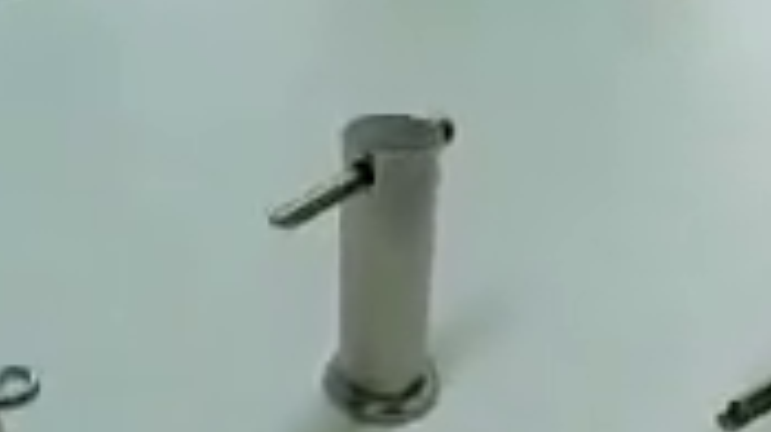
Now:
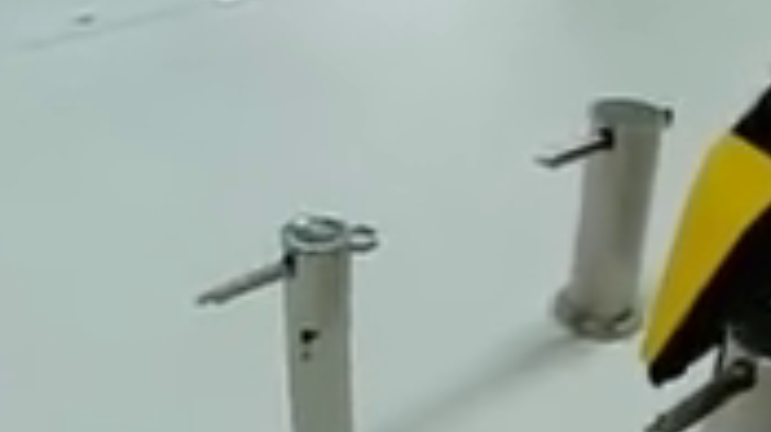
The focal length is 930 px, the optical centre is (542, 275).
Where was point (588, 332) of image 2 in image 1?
[371, 417]
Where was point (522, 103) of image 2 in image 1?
[290, 110]
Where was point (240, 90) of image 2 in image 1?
out of view
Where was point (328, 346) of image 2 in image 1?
out of view
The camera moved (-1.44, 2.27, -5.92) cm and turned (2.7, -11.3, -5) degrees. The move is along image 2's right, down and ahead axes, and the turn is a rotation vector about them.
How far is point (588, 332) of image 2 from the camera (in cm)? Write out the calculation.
Match in image 1: (371, 417)
Lens distortion: small
Without the rotation = (371, 417) rotated by (-2.7, 11.3, 5) degrees = (542, 452)
Parallax in y = 452 - 332 = 120 px
Pixels from centre = 452 - 275 = 177 px
Depth = (focal length * move down - pixels from centre * move ahead) / parallax = (930 * 2.27 - 177 * (-5.92)) / 120 = (2111.1 - (-1047.84)) / 120 = 3158.94 / 120 = 26.3 cm
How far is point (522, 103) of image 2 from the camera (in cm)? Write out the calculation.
Match in image 1: (290, 110)
Lens distortion: too large to triangulate
Estimated depth ~ 41.1 cm
